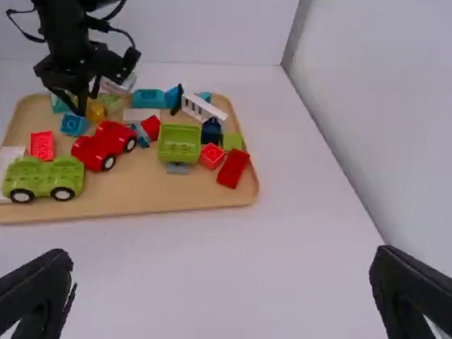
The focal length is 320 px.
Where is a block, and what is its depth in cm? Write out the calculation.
Pixel: (212, 154)
Edge pixels: (204, 166), (217, 147)
Span in the image = sqrt((217 - 204)^2 + (166 - 147)^2) = 23 px
Real span ≈ 3.8 cm
Distance from the camera = focal length * real span / span in the image = 320 * 3.8 / 23 = 52.9 cm
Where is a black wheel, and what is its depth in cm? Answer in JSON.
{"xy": [20, 196], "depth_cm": 40.5}
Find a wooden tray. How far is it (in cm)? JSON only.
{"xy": [138, 186], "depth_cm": 46.5}
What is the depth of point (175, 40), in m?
0.693
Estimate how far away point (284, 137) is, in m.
0.601
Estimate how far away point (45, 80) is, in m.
0.451
